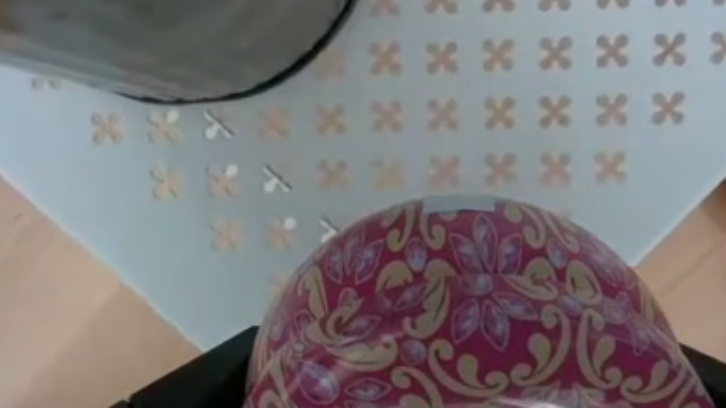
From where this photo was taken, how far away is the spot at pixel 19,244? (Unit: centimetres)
In camera coordinates, the spot at pixel 19,244 has a depth of 29.4 centimeters.
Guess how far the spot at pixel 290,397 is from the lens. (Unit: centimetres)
From where the picture was taken, the spot at pixel 290,397 is about 7.0 centimeters away.
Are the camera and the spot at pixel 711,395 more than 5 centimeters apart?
yep
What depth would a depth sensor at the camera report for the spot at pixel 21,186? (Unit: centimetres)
Judging by eye, the spot at pixel 21,186 is 13.0 centimeters from the camera.
